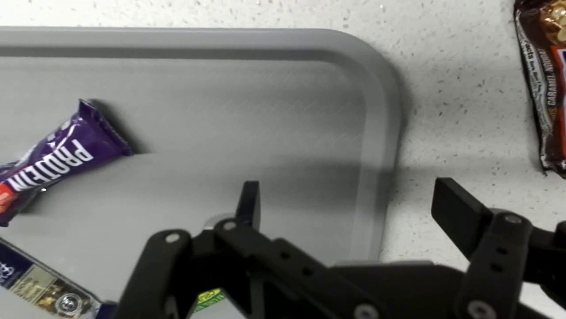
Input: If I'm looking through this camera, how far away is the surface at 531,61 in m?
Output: Roughly 0.203 meters from the viewpoint.
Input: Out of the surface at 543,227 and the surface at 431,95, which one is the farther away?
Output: The surface at 543,227 is more distant.
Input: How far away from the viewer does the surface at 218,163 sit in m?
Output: I'd estimate 0.248 meters.
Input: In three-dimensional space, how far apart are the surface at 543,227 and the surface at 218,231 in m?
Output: Best guess: 0.284 meters.
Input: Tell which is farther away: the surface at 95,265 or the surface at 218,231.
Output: The surface at 95,265, it's more distant.
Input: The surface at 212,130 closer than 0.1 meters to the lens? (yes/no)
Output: No.
